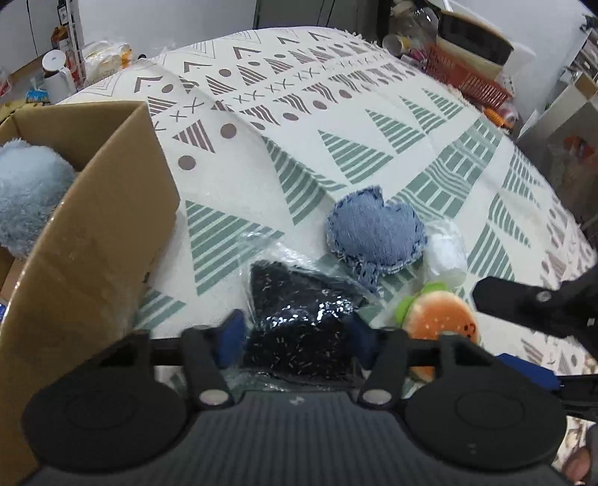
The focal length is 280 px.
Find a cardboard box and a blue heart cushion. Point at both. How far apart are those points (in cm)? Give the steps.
Cardboard box: pixel (75, 297), depth ≈ 8.1 cm
Blue heart cushion: pixel (378, 238), depth ≈ 15.7 cm
Offset across the image ≈ 13.5 cm
Depth offset = 15.7 - 8.1 = 7.6 cm
Straight-line distance = √(offset across the image² + depth offset²) = √(13.5² + 7.6²) = 15.5 cm
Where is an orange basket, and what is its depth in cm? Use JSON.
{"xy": [443, 66], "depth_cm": 38.0}
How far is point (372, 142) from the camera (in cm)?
25.7
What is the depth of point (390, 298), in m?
0.17
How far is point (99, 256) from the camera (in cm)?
9.5
